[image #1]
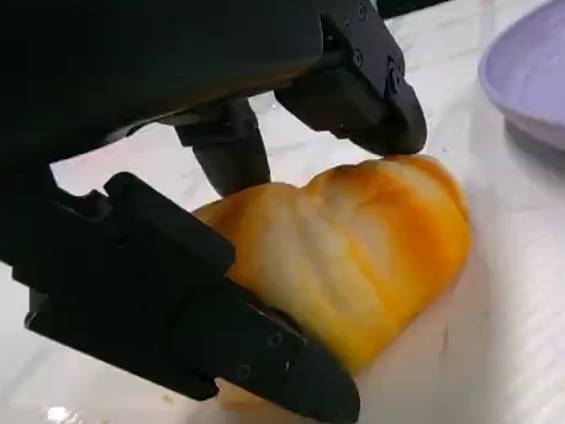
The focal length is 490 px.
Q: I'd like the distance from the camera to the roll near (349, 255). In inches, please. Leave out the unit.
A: 5.0
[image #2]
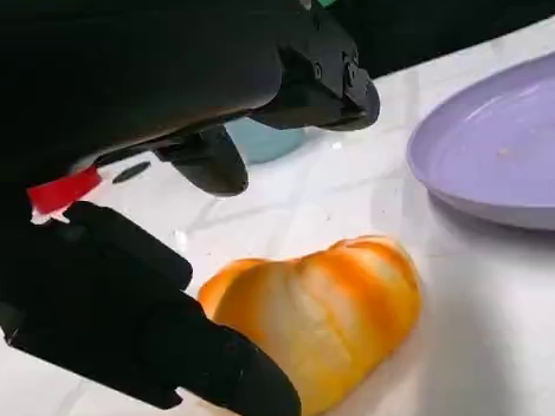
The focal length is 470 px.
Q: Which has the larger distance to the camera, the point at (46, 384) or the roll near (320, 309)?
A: point at (46, 384)
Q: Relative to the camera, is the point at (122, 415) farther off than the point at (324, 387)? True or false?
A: true
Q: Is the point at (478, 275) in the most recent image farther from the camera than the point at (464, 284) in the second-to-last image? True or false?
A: true
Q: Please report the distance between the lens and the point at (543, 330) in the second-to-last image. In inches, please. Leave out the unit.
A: 4.5
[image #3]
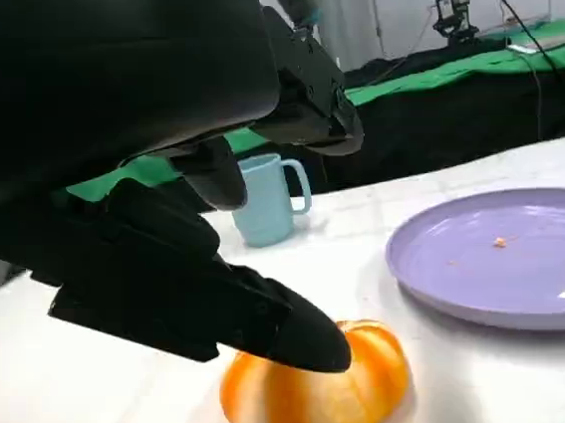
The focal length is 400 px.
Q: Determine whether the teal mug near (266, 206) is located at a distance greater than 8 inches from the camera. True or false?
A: true
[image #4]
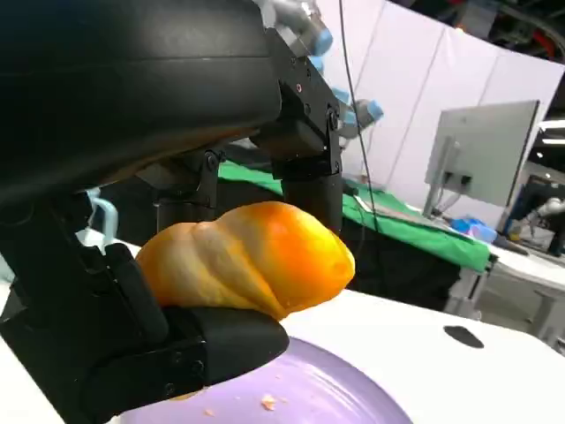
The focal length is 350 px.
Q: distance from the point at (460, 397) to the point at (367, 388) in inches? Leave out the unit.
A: 5.6
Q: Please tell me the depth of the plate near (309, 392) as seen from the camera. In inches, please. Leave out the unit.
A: 11.1
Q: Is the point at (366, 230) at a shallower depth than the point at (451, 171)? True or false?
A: true
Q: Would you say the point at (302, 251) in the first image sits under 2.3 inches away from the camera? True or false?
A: false
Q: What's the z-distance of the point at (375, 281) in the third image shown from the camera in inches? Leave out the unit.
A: 13.3
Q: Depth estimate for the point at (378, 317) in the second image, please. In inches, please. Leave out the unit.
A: 6.5
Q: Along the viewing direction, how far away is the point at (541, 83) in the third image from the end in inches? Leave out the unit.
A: 12.3
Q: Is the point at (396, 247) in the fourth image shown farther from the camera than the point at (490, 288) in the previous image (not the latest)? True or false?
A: true
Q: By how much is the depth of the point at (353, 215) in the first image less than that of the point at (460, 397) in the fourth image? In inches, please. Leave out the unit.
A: 8.7
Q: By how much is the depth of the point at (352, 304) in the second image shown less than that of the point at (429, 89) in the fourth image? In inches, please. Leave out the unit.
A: 72.3
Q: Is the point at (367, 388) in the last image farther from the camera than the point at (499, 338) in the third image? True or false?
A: true
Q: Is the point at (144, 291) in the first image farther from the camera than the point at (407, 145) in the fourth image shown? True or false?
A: false
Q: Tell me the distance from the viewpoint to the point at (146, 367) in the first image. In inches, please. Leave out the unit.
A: 3.7
